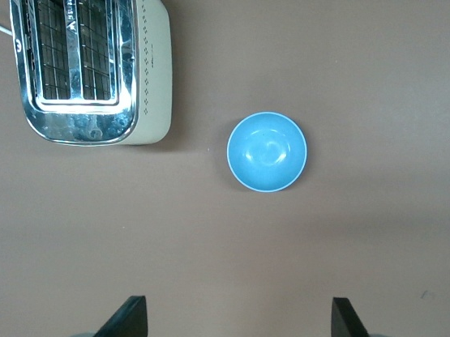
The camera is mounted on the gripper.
To keep a napkin apart from the toaster, which side of the photo, right or left, should it be placed on?
1) left
2) right
2
In the camera view, is neither 'the gripper is left of the toaster' nor 'the toaster is right of the gripper' false?
1) yes
2) no
2
